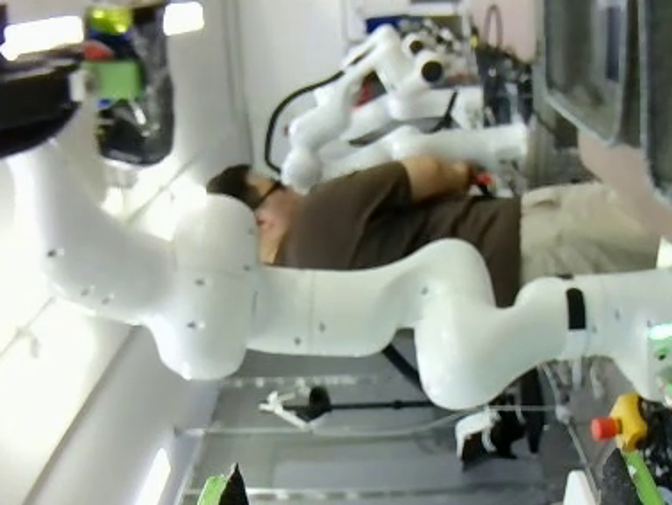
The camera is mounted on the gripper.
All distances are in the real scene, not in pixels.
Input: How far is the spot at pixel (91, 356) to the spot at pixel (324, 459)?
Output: Approximately 1.79 metres.
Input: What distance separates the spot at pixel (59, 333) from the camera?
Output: About 2.60 metres from the camera.
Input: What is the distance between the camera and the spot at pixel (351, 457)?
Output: Roughly 4.02 metres from the viewpoint.
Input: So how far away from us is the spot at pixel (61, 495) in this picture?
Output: The depth is 2.45 metres.
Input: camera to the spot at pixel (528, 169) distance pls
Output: Somewhere near 1.76 metres.
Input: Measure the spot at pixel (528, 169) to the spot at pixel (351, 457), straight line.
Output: Estimated: 2.77 metres.
